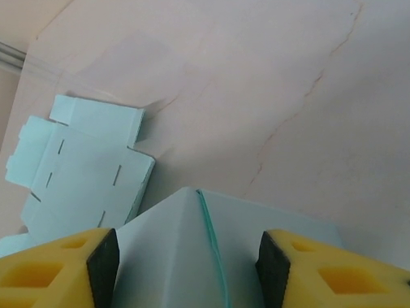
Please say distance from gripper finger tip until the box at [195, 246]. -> I estimate 0.7 centimeters.
